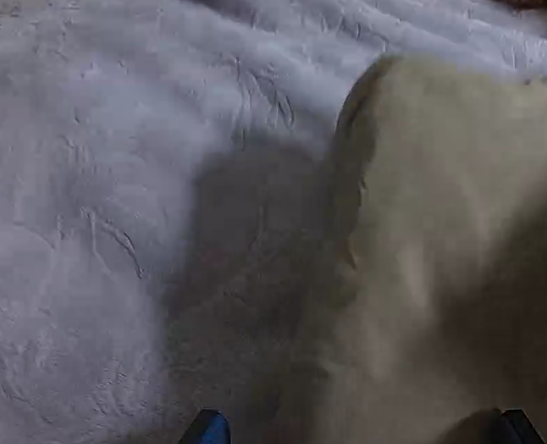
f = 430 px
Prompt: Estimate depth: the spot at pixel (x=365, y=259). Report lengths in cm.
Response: 11.5 centimeters.

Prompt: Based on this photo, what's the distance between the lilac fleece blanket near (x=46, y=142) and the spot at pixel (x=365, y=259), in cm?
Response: 19.4 centimeters.

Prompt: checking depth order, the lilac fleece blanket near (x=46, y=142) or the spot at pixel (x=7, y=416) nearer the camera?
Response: The spot at pixel (x=7, y=416).

